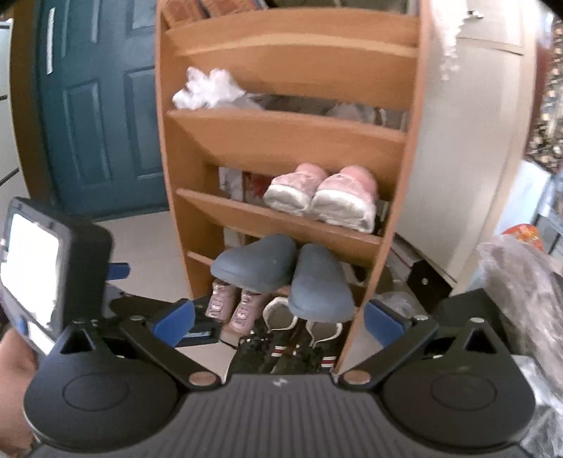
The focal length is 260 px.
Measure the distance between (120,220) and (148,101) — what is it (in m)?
0.594

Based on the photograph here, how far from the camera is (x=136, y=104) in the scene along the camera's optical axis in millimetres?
912

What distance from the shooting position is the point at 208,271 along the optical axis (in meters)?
0.660

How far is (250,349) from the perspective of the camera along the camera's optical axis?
55.6 cm

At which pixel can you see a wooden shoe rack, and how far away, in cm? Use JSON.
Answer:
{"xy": [291, 137], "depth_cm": 35.4}

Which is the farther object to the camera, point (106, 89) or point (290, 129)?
point (106, 89)

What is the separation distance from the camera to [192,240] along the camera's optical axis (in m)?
0.575

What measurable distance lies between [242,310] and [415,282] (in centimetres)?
55.6

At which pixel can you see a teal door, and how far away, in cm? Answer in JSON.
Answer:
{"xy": [101, 105], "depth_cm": 84.9}

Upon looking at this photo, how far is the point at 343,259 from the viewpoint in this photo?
484 mm

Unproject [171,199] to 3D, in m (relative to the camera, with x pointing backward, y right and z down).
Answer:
(-0.481, -0.215, -0.080)

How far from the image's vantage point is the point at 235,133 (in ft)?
1.282

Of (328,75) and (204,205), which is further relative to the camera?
(204,205)

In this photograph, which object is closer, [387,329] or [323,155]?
[387,329]

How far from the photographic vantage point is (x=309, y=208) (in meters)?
0.361

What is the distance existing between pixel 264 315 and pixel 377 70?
1.770 feet

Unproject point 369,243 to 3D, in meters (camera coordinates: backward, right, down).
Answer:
(-0.365, 0.129, 0.004)

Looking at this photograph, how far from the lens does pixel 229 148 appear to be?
0.442 meters

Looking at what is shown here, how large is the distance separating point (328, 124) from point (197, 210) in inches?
14.09
